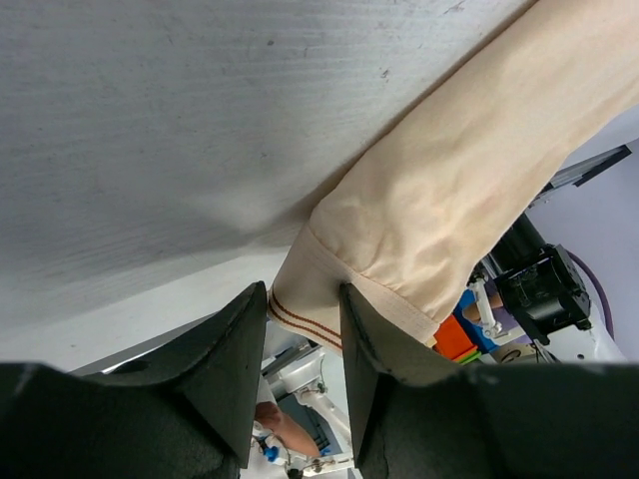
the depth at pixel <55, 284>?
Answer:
approximately 4.3 inches
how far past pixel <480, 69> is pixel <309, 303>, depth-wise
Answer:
approximately 1.6 inches
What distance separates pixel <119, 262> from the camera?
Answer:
approximately 4.6 inches
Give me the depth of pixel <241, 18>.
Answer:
approximately 2.5 inches
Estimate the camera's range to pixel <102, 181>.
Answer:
approximately 3.2 inches
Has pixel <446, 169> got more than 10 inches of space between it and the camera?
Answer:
nope
